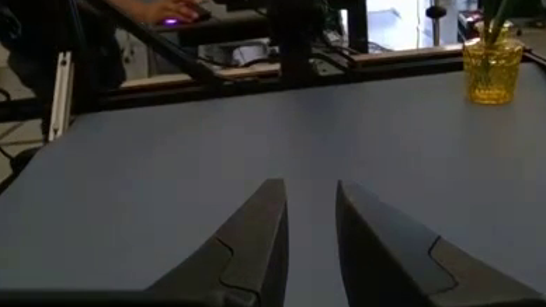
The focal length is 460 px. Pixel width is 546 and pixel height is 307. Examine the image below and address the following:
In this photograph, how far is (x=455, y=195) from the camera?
0.419 meters

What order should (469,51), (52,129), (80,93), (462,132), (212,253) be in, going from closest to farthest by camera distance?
(212,253) < (462,132) < (469,51) < (52,129) < (80,93)

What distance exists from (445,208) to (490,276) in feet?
1.187

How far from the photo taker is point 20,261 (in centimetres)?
40.2

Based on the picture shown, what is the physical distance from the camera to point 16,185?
1.769 feet

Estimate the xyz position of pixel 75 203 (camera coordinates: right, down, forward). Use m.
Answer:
(-0.210, 0.053, 0.485)

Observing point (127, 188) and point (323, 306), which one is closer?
point (323, 306)

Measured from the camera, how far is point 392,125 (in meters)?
0.573

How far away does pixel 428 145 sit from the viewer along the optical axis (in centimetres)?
51.4

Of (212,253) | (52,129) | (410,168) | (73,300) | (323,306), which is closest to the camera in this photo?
(73,300)

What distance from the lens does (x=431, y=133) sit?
0.539 metres

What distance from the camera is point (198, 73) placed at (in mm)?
746

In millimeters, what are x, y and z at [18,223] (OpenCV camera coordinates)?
(-255, 70, 459)

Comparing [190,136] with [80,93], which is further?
[80,93]

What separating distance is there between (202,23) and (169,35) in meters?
0.094

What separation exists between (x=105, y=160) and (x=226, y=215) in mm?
228

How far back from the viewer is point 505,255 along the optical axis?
1.118 ft

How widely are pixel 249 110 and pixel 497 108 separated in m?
0.341

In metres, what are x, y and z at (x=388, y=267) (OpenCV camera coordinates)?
(0.017, 0.017, 0.070)

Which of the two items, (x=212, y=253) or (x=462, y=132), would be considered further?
(x=462, y=132)

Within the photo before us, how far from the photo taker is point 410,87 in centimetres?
69.4

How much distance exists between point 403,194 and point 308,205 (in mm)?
90

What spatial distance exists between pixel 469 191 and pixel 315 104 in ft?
0.971
